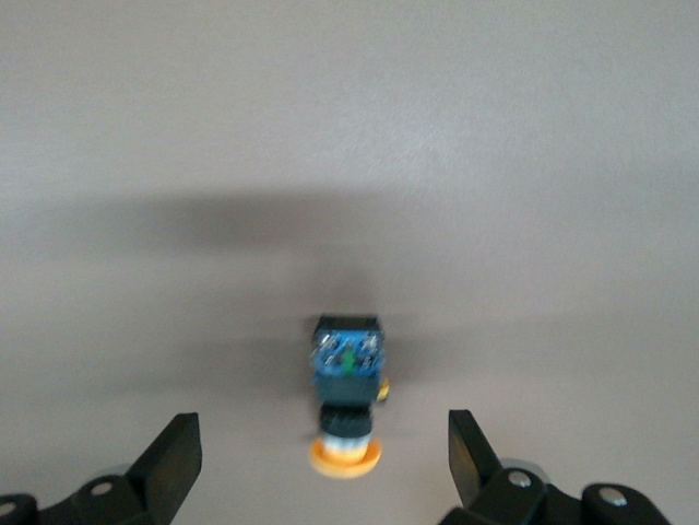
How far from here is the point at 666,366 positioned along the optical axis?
24.5 centimetres

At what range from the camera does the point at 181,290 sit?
22.6cm

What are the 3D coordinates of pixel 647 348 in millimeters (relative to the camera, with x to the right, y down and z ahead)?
(170, 49, 242)

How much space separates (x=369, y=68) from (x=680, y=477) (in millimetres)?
305

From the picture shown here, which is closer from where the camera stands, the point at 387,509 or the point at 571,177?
the point at 571,177

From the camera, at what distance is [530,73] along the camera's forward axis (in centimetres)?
20.9

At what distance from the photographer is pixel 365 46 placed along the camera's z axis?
0.667 feet

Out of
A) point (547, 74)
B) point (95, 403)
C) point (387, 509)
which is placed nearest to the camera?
point (547, 74)

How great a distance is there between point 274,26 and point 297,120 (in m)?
0.044

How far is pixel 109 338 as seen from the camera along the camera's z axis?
23.0 centimetres

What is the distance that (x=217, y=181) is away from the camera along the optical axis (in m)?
0.214

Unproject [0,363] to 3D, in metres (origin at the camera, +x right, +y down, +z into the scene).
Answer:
(-0.194, 0.055, 0.231)

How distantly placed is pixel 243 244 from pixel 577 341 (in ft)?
0.637

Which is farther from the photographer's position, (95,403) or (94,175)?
(95,403)

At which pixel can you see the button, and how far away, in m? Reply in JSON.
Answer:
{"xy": [345, 457], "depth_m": 0.219}

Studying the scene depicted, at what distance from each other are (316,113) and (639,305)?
207mm

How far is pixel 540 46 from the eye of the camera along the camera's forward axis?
0.676 ft

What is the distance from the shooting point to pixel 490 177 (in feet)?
0.717
